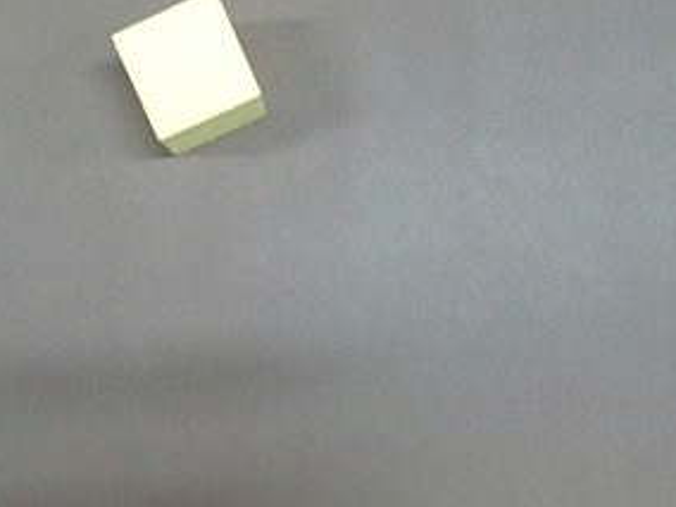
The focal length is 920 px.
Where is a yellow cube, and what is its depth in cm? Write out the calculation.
Location: (182, 55)
Edge pixels: (140, 96), (242, 51)
Span in pixels = sqrt((242 - 140)**2 + (96 - 51)**2) = 111 px
Real span ~ 5.9 cm
Distance = focal length * real span / span in pixels = 920 * 5.9 / 111 = 48.9 cm
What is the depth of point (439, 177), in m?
0.551
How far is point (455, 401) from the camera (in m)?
0.565
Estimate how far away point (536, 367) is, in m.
0.563
